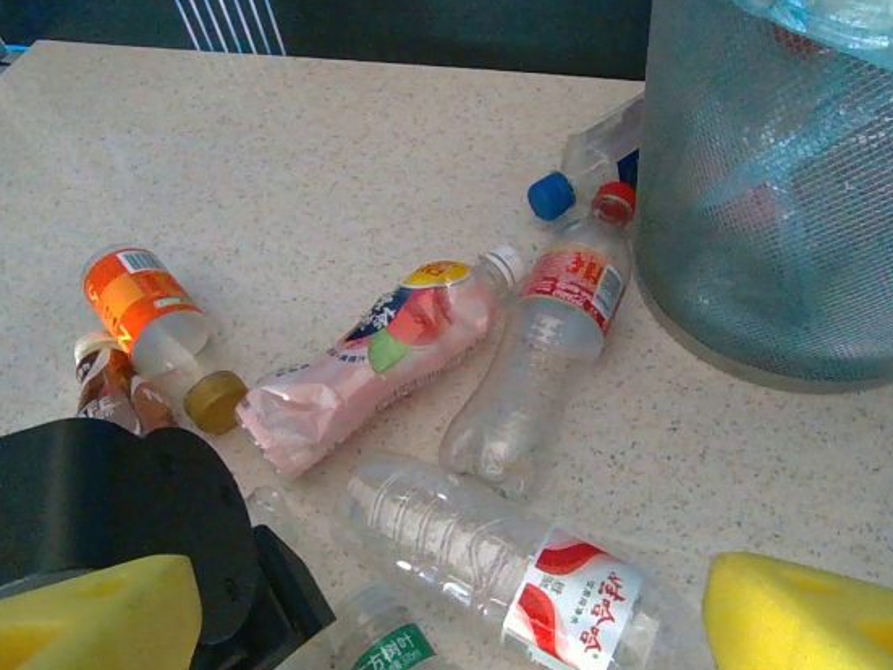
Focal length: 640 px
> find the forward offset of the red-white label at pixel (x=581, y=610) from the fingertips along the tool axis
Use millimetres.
135
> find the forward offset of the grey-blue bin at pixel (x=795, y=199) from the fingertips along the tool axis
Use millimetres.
217
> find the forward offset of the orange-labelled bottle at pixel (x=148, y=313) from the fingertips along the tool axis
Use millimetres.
320
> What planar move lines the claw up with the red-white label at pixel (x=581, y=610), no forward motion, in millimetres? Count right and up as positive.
(61, -158)
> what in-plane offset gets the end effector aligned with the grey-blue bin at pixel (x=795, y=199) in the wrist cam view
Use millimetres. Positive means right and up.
(157, 8)
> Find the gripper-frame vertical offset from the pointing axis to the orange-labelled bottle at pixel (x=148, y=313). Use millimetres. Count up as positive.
-91
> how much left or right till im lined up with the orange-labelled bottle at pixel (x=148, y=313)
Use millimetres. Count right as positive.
-198
